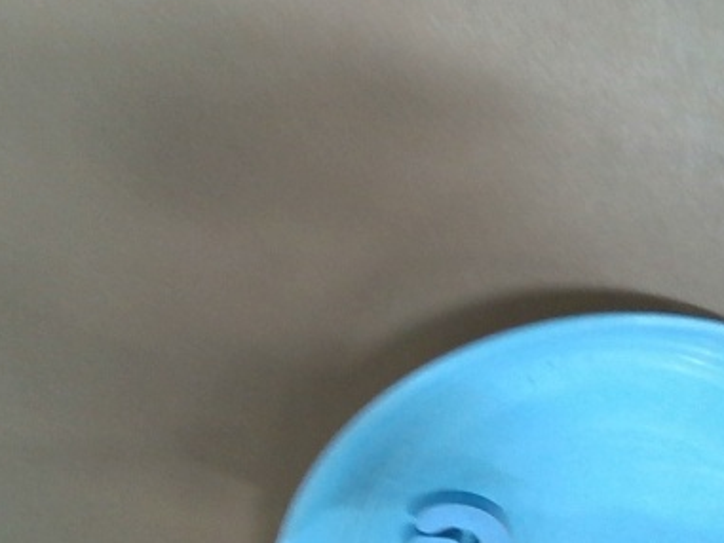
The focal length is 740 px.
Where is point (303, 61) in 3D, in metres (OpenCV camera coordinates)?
(-0.015, -0.054, 0.198)

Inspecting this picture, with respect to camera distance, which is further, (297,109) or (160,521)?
(160,521)

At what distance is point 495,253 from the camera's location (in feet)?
0.656

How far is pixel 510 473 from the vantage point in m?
0.207

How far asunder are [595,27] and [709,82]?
0.032 m

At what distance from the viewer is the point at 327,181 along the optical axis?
8.02 inches

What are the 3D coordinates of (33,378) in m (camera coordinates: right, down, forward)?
(-0.100, 0.033, 0.232)

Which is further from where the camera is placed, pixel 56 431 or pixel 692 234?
pixel 56 431

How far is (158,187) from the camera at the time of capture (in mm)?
212

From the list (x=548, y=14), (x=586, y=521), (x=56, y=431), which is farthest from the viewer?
(x=56, y=431)

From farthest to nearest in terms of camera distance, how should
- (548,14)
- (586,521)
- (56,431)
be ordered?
(56,431)
(586,521)
(548,14)

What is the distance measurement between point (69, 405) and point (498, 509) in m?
0.135

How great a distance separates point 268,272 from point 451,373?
6.0 centimetres

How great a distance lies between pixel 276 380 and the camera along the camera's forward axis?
21.9 cm

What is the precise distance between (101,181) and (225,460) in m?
0.089

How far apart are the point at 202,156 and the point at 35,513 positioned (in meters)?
0.131

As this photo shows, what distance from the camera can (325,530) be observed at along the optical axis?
0.688 feet

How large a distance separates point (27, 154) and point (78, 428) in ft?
0.271

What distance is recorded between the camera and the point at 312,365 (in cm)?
21.6

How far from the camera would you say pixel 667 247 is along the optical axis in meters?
0.192

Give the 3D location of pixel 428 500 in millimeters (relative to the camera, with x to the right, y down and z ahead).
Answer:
(20, 68, 212)

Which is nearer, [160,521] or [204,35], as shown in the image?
[204,35]

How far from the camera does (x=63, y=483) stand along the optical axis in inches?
9.41
